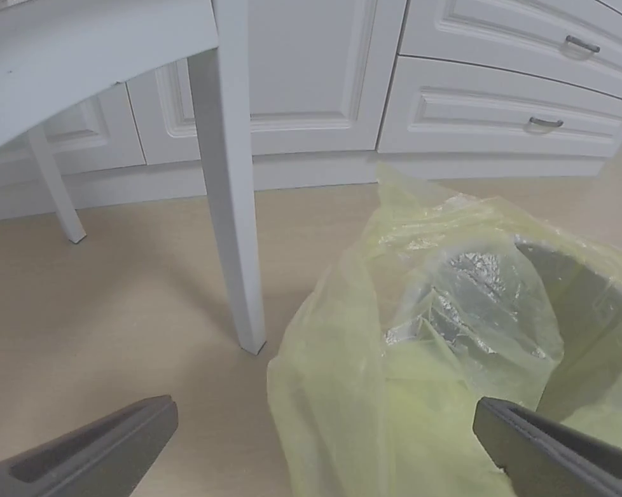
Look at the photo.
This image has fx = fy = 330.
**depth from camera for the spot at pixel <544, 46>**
0.457 metres

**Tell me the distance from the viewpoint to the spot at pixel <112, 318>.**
0.413 metres

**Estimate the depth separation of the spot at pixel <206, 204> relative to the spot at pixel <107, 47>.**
0.485 metres

